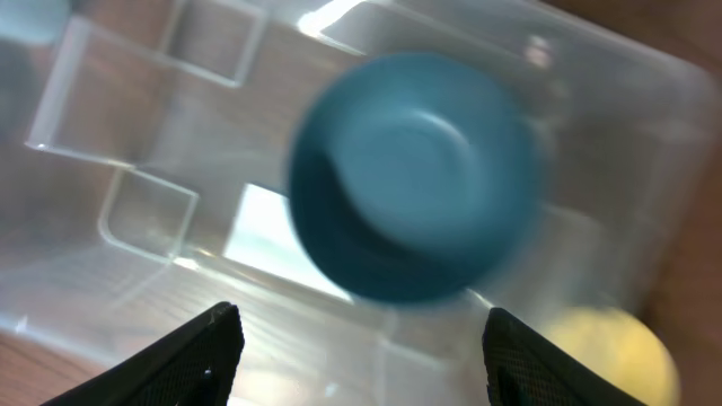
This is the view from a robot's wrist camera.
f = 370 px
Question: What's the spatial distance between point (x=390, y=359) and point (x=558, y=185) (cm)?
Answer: 22.7 centimetres

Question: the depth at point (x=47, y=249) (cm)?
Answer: 33.4 centimetres

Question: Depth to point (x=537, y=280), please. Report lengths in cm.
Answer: 34.3 centimetres

